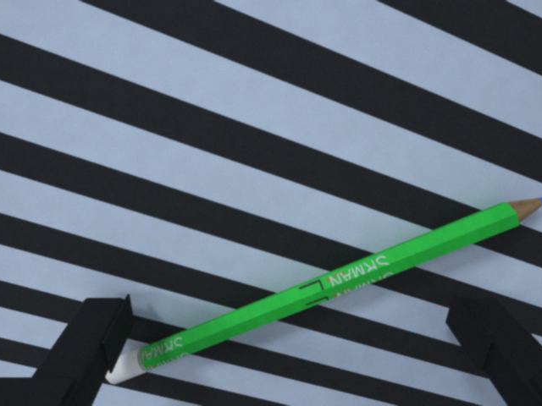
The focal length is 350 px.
Query: Assess if the surface at (290, 387) is at a larger distance from the camera than the surface at (6, 274).
[A] No
[B] Yes
Result: [B] Yes
Query: Does the surface at (417, 365) fall at a range of less than 18 cm from the camera?
[A] Yes
[B] No
Result: [A] Yes
Query: What's the depth to the surface at (58, 104)?
[A] 8.8 cm
[B] 4.0 cm
[C] 13.0 cm
[D] 6.0 cm
Result: [A] 8.8 cm
